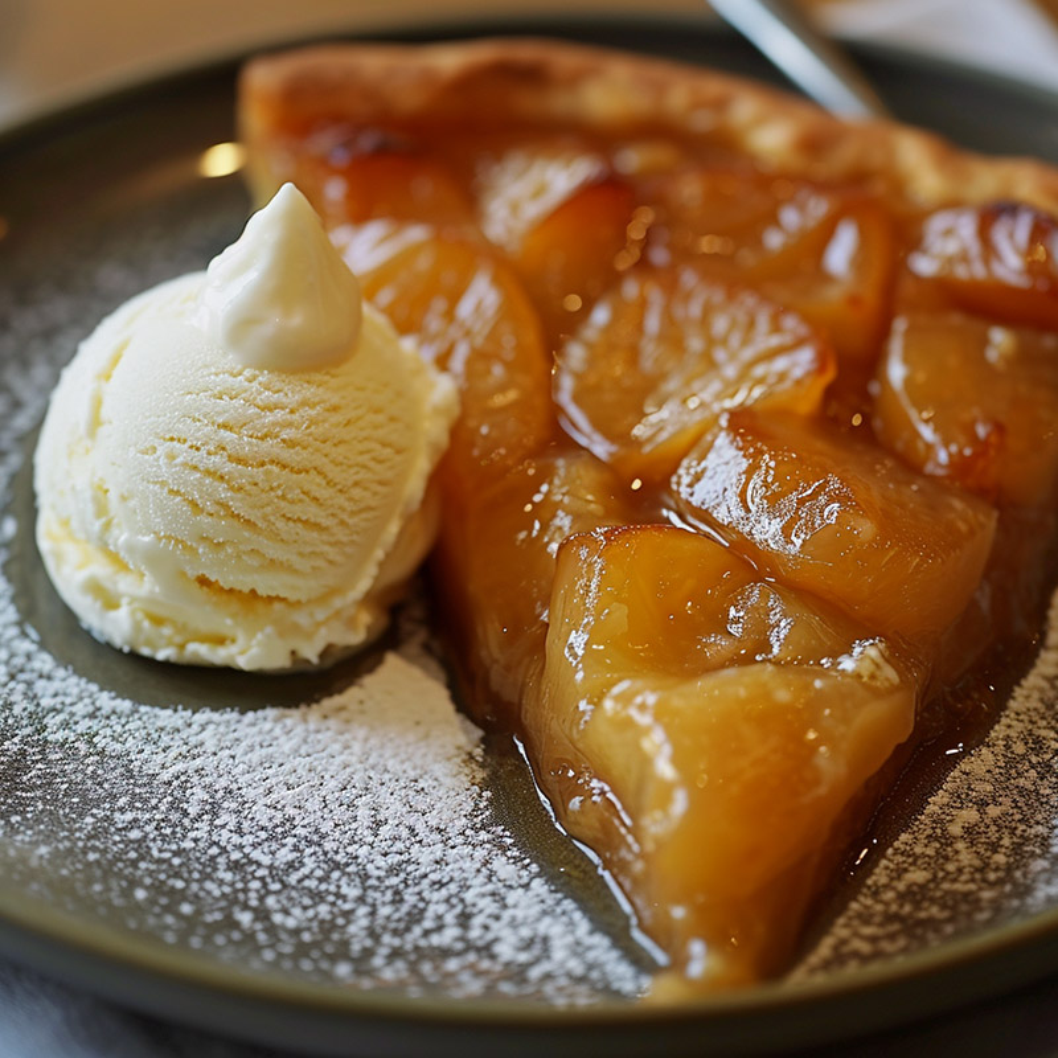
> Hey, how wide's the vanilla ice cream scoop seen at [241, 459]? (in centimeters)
It's about 5.1 centimeters across.
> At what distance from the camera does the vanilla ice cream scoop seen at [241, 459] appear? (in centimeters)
Roughly 25.3 centimeters from the viewpoint.
